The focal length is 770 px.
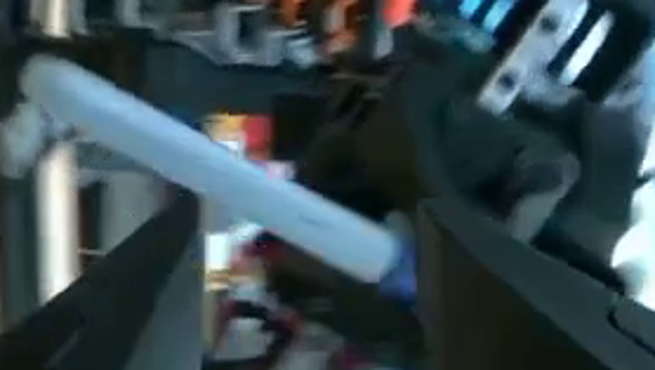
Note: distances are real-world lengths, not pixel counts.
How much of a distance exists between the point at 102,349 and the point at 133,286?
13 mm

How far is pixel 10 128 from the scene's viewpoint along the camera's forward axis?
1.861 feet

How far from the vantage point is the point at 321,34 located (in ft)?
7.074

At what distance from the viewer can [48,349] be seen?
0.203 ft

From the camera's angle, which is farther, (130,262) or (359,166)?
(359,166)

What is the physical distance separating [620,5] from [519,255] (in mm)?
175

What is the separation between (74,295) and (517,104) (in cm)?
19.0

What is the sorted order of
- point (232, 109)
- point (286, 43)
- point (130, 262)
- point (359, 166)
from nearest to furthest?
1. point (130, 262)
2. point (359, 166)
3. point (232, 109)
4. point (286, 43)

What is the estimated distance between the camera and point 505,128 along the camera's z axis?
223mm

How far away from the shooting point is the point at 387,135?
227 mm

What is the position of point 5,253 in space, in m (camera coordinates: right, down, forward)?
(-0.269, 0.058, 0.613)

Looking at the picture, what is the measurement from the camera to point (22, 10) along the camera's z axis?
56.0 centimetres

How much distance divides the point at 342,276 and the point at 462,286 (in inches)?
5.62

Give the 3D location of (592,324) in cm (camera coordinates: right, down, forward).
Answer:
(2.3, 1.2, 7.2)

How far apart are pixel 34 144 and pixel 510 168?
47.4cm

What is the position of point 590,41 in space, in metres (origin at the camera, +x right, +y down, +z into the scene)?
(0.081, -0.045, 0.244)

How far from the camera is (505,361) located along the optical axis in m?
0.082

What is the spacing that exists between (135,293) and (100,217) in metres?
2.568

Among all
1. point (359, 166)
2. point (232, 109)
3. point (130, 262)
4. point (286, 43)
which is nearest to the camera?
point (130, 262)

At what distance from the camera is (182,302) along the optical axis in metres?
0.083

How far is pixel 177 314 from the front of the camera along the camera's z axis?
80 millimetres
